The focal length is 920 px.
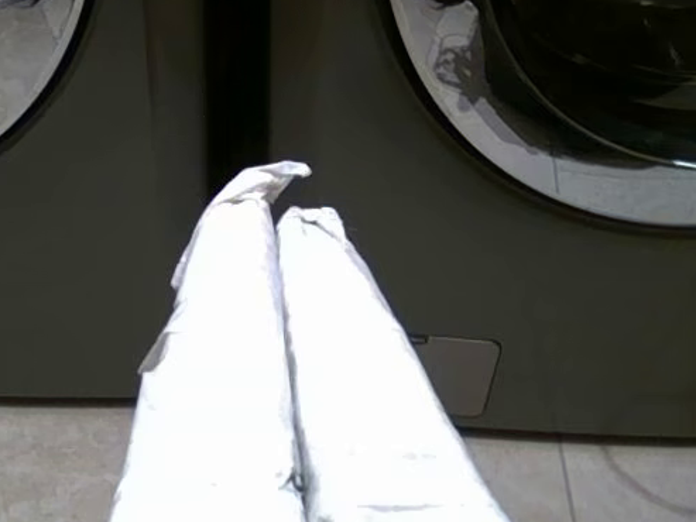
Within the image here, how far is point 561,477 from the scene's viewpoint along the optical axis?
0.97m

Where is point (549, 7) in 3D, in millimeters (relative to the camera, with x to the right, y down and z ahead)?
(139, -182, 698)

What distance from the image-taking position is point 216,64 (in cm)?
73.8

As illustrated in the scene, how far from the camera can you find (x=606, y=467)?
0.99m

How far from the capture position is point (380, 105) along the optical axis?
74.2 cm

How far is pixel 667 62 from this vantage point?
73.5 cm

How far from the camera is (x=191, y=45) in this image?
72.4 cm

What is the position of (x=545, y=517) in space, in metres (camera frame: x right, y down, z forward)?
(0.185, 0.249, 0.936)

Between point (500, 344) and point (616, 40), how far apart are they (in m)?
0.31

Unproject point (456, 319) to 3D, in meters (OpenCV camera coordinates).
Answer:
(0.095, 0.054, 0.885)

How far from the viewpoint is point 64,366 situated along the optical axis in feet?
3.04

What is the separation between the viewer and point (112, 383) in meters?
0.95

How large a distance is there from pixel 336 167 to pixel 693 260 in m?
0.32

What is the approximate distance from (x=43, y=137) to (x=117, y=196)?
0.09 m

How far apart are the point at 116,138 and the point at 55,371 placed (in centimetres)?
30.0

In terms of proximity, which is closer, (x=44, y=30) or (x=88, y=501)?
(x=44, y=30)

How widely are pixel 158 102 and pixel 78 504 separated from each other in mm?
416

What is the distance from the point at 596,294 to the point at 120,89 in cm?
45.5

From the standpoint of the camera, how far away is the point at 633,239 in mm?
831
